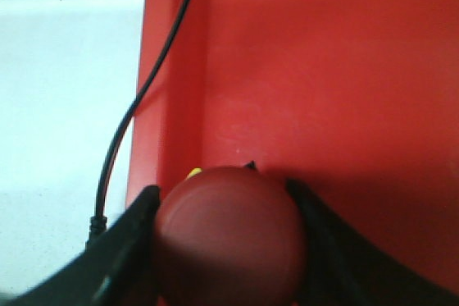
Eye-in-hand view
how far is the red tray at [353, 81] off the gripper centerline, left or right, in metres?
0.059 m right
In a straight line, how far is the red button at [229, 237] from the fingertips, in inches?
1.0 in
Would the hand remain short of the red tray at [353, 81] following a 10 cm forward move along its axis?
no
